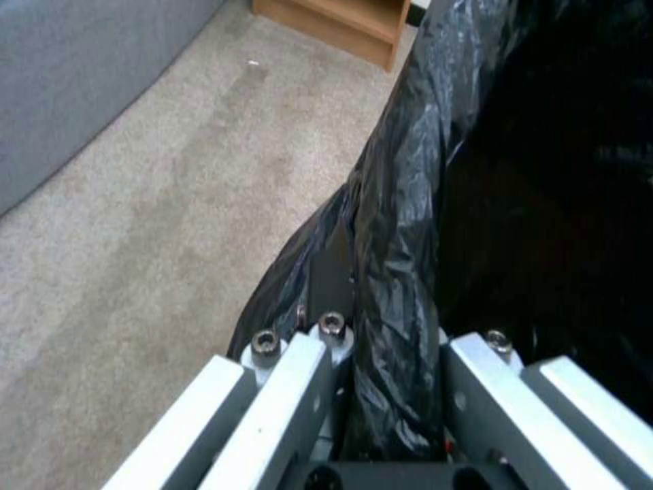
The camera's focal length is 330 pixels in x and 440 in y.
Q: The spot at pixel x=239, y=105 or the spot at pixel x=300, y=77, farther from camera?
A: the spot at pixel x=300, y=77
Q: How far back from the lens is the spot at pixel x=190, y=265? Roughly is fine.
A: 455 millimetres
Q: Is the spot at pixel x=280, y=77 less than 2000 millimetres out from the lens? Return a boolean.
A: true
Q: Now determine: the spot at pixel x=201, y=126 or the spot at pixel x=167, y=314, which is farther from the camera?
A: the spot at pixel x=201, y=126
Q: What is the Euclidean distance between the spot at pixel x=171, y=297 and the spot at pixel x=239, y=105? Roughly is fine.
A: 359 millimetres
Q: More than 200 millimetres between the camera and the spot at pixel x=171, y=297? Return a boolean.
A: true
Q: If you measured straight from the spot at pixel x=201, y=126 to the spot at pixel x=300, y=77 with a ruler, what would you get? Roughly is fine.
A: 273 millimetres
